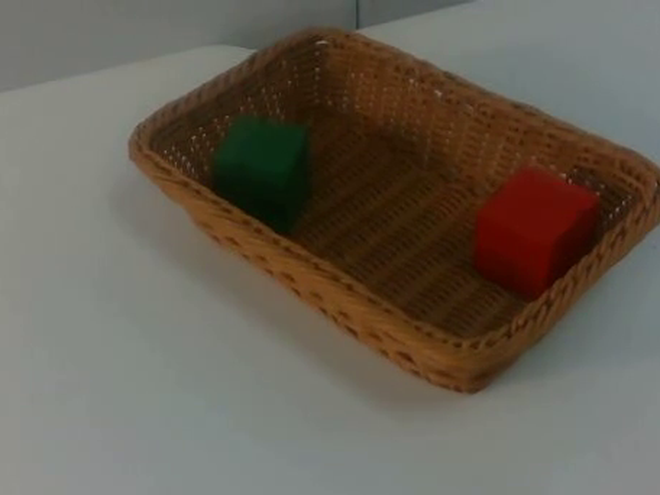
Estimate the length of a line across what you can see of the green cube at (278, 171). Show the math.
True size ≈ 6.3 cm
Endpoints: (224, 139), (309, 190)
Size in the image = √((309 - 224)² + (190 - 139)²) = 99 px
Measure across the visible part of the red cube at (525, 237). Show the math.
True size ≈ 7.2 cm
Endpoints: (486, 277), (578, 185)
Size in the image = √((578 - 486)² + (277 - 185)²) = 130 px
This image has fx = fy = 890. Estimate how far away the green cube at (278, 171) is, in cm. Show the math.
Depth = focal length · true size / size in the image = 890 · 6.3 / 99 = 56.6 cm
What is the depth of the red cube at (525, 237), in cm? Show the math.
Depth = focal length · true size / size in the image = 890 · 7.2 / 130 = 49.3 cm
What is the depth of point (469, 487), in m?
0.457
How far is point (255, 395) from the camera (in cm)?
50.1
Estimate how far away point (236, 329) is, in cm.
53.6
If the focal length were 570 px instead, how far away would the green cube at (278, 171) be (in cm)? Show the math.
Depth = focal length · true size / size in the image = 570 · 6.3 / 99 = 36.3 cm
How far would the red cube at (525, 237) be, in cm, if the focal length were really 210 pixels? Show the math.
Depth = focal length · true size / size in the image = 210 · 7.2 / 130 = 11.6 cm
